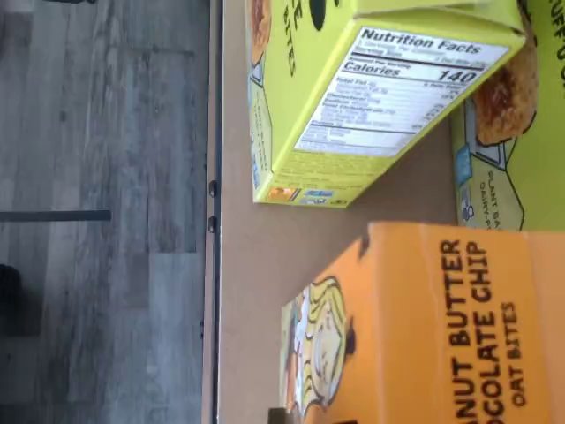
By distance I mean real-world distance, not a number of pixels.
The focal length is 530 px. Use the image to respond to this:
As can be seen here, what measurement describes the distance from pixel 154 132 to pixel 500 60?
0.951 m

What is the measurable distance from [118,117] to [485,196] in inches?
35.52

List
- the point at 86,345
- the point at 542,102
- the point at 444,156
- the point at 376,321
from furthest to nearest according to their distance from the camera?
the point at 86,345 > the point at 444,156 > the point at 542,102 > the point at 376,321

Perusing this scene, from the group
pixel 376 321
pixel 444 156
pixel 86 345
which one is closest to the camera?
pixel 376 321

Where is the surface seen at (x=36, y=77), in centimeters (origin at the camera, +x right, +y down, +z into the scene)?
(-48.8, -27.8, 103.2)

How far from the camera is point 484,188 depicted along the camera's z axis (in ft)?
0.847

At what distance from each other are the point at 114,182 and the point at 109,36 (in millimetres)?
313

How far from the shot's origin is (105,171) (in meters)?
0.996

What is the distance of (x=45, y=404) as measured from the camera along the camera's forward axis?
87.0cm

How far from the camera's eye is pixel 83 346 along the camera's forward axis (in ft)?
2.962

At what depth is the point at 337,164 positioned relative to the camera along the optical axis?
0.715 ft

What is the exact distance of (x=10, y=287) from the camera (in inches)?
34.34

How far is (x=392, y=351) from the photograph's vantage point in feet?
0.359

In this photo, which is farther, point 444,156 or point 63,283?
point 63,283

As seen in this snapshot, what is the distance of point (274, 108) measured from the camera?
0.215 meters

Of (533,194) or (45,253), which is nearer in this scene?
(533,194)

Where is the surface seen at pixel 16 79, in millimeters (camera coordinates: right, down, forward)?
(-524, -271, 1025)

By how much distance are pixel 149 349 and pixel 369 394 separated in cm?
86.4

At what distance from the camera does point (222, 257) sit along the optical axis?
26.1 centimetres

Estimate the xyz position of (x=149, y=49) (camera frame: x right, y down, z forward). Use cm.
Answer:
(-28.4, -34.9, 108.4)

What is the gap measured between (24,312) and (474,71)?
36.49 inches

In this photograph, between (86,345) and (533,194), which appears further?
(86,345)

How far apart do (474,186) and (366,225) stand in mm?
57
